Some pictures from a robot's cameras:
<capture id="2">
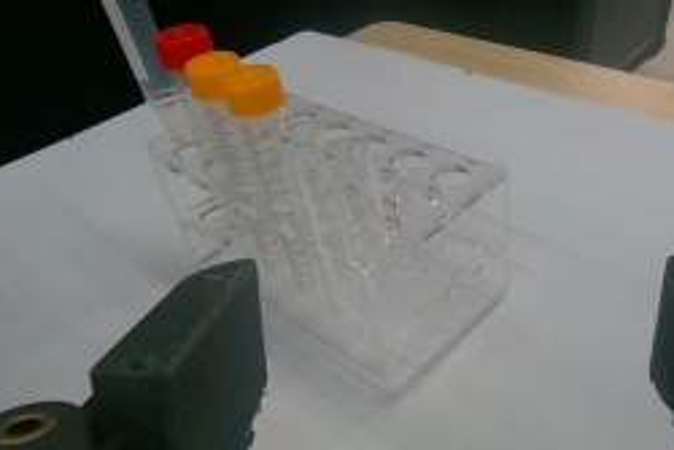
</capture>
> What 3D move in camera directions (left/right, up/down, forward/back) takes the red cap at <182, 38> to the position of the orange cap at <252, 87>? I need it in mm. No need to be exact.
right by 34 millimetres / down by 28 millimetres / back by 24 millimetres
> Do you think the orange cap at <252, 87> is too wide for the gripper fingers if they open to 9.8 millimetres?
yes
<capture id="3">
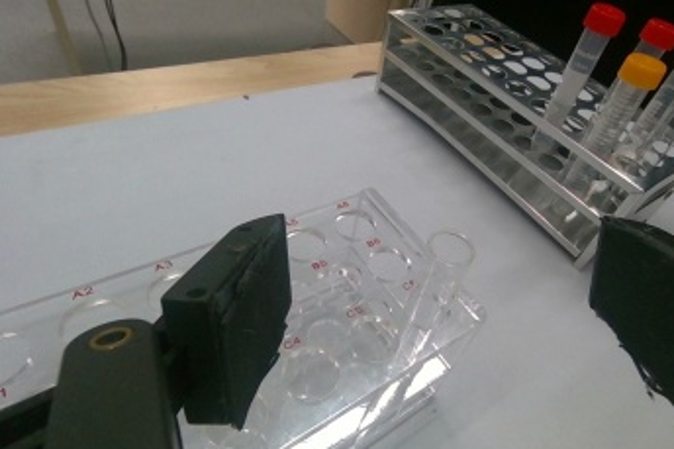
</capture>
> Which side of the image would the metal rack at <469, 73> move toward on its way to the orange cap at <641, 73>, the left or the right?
right
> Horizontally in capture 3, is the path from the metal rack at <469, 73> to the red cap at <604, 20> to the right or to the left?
right
